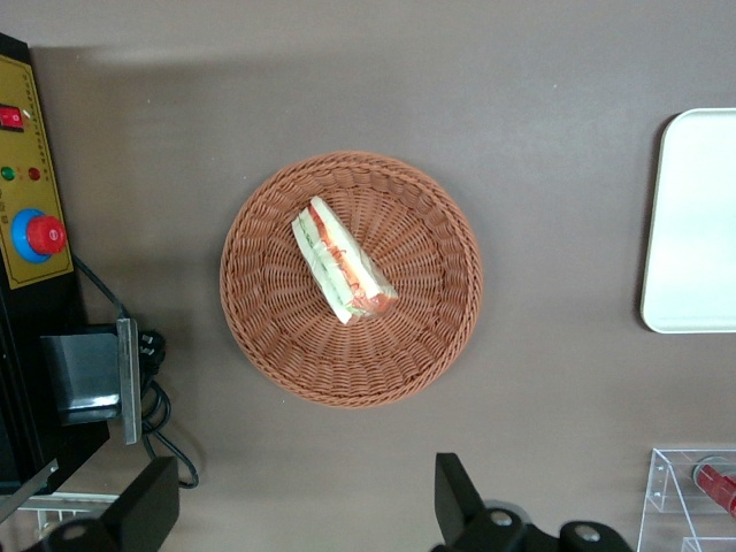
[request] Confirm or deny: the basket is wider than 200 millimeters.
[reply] Yes
